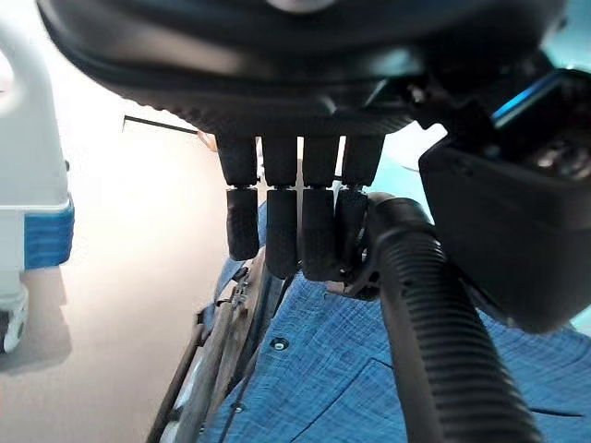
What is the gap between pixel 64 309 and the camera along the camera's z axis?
706 mm

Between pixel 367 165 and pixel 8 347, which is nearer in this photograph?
pixel 367 165

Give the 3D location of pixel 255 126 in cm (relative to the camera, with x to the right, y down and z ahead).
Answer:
(-1.5, -2.9, 7.7)

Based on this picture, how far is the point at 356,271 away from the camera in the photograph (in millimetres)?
101

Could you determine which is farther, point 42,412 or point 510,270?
point 42,412

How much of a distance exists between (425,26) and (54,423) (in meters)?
0.81

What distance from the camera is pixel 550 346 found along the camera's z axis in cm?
17.7

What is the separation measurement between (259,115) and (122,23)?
0.099 ft

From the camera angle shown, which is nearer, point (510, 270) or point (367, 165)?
point (510, 270)

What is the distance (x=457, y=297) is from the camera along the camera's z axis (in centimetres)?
6.0

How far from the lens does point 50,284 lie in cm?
73.4

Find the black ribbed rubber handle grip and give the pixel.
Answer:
[434, 341]

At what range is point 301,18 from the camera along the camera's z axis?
0.05 m

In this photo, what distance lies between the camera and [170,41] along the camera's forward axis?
0.05 meters

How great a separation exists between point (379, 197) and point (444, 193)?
0.147 ft

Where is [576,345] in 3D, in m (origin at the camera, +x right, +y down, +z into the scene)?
(0.177, 0.075, 0.181)

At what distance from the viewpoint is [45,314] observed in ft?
2.23
